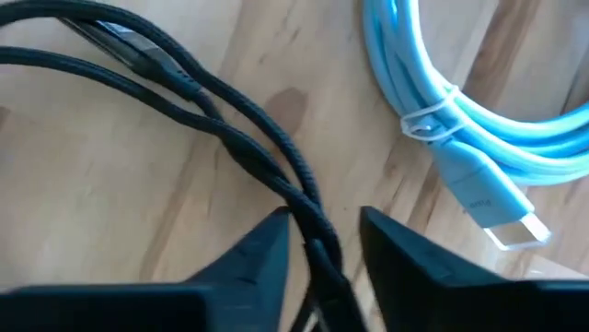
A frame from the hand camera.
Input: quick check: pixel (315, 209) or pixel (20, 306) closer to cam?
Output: Pixel (20, 306).
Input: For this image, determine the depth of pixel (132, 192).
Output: 4.6 inches.
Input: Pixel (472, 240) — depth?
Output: 5.0 inches.
